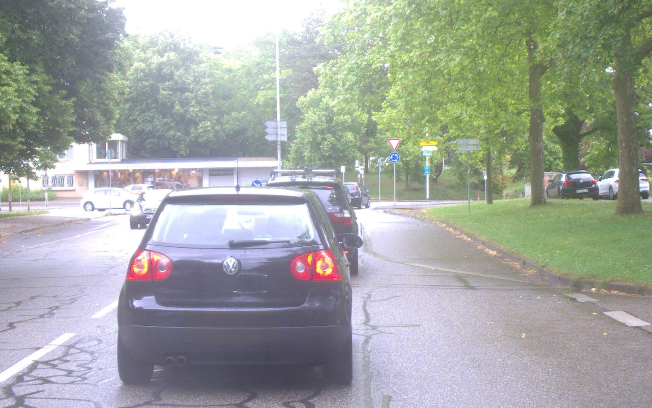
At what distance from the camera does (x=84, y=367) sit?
10.1 metres

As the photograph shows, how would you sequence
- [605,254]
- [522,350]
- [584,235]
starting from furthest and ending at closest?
[584,235] → [605,254] → [522,350]

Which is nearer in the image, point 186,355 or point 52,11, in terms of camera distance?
point 186,355

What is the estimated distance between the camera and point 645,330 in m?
12.9

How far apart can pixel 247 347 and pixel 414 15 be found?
29287 millimetres

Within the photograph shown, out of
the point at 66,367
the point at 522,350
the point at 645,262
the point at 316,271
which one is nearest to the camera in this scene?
the point at 316,271

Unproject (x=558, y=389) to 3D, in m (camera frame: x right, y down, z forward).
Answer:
(1.72, 1.37, 9.18)

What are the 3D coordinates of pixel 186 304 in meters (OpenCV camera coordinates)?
(-0.95, 0.68, 8.45)

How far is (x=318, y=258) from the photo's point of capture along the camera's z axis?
8.56m

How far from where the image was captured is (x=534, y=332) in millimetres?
12678

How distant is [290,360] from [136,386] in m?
1.14

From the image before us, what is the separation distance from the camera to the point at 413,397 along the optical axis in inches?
348

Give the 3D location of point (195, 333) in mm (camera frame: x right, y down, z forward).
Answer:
(-898, 890, 8516)

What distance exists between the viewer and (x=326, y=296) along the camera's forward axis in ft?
27.6

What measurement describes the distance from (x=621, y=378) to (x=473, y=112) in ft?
147

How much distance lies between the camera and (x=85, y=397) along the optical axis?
28.5 ft

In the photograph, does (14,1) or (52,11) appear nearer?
(52,11)

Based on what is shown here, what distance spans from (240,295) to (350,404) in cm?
108

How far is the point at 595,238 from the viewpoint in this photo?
2632 centimetres

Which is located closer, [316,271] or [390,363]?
[316,271]

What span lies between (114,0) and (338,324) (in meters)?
18.6

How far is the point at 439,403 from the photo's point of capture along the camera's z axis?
8521 mm

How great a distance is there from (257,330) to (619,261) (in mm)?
12586
